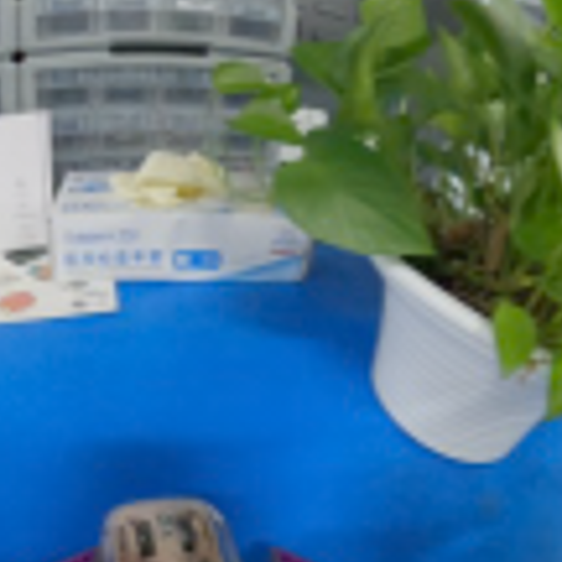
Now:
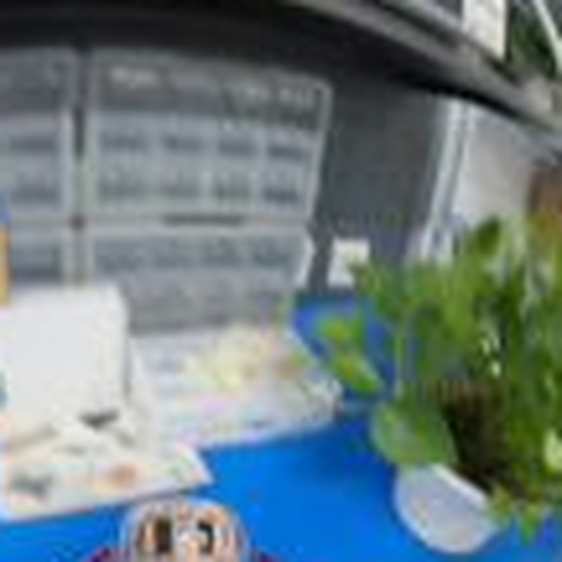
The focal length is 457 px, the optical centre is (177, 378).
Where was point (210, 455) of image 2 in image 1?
[129, 289]
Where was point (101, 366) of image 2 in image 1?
[27, 194]
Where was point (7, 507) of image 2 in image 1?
out of view
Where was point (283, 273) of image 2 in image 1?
hidden
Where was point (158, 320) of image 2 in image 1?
[109, 157]
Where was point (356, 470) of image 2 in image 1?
[326, 333]
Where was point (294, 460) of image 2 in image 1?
[240, 307]
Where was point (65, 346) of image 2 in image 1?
out of view
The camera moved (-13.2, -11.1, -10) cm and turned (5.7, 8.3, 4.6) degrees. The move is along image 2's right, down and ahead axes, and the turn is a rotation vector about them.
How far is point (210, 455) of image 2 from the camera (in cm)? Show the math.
In image 1: (129, 289)
Lens distortion: small
With the camera's turn undone = (129, 289) rotated by (-5.7, -8.3, -4.6) degrees = (56, 341)
Shift in x = 56 − 210 = -154 px
Pixels from centre = 56 − 177 = -121 px
Depth = (focal length × move right − pixels from centre × move ahead) / shift = (457 × (-13.2) − (-121) × (-10)) / (-154) = (-6032.4 − 1210) / (-154) = -7242.4 / (-154) = 47.0 cm
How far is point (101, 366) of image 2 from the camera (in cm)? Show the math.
In image 1: (27, 194)
Lens distortion: too large to triangulate
Estimated depth ≈ 48.6 cm
